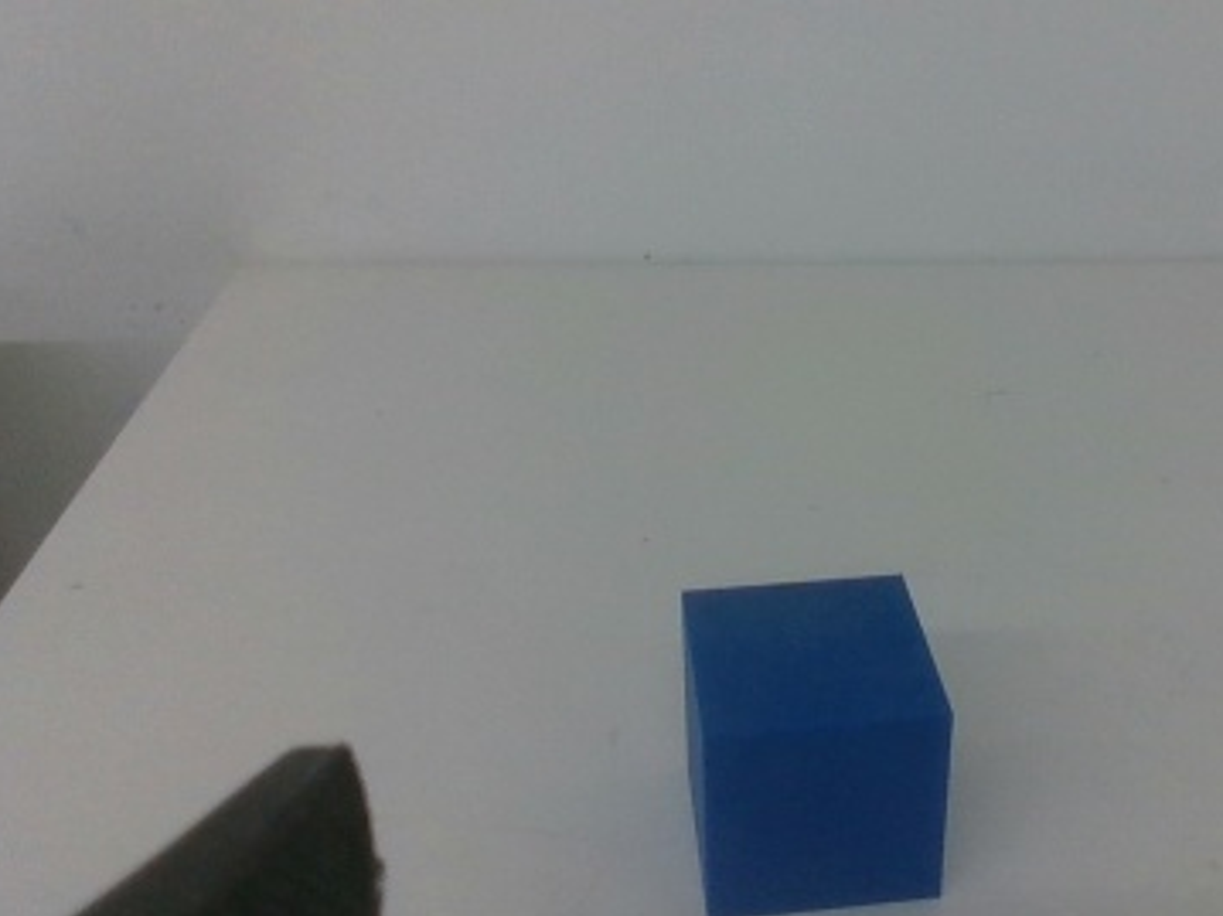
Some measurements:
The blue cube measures 0.053 m across.
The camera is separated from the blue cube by 0.306 m.
